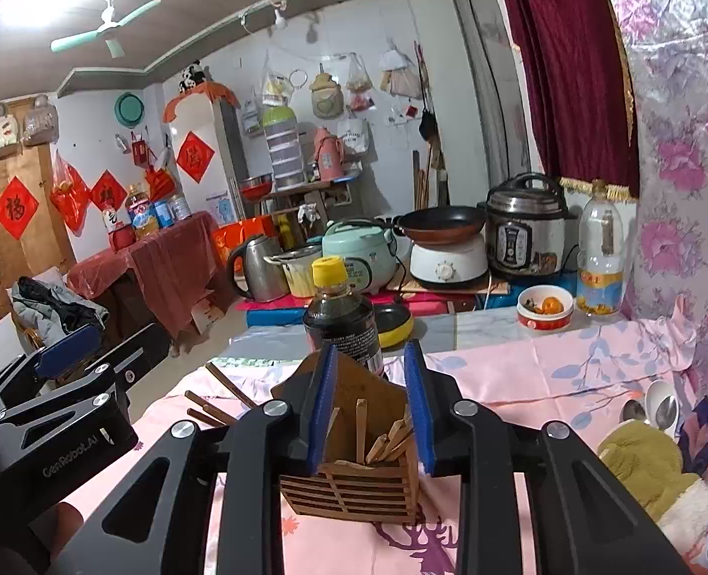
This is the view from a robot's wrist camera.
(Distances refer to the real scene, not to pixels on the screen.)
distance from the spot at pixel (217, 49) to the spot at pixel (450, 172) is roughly 2.33 m
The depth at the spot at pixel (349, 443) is 0.28 m.
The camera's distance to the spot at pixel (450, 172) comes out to 1.97 m.
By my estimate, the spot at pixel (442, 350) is 0.57 m from the camera.
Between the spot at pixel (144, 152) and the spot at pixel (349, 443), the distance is 3.15 m.
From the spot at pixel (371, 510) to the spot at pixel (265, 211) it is 2.35 m.
